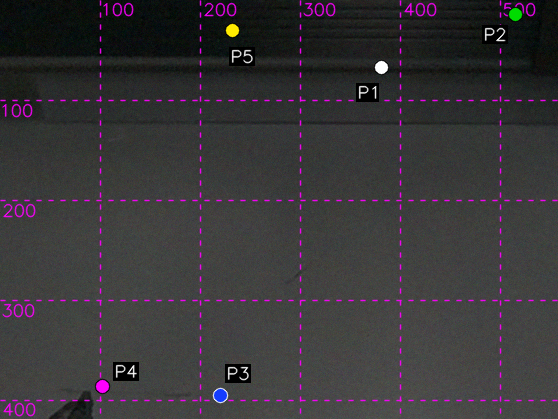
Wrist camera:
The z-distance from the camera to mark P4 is 0.91 meters.
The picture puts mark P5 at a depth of 1.61 meters.
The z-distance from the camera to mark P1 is 1.61 meters.
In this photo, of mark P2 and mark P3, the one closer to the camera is mark P3.
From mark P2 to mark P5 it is 0.61 meters.
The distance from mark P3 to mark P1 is 0.97 meters.
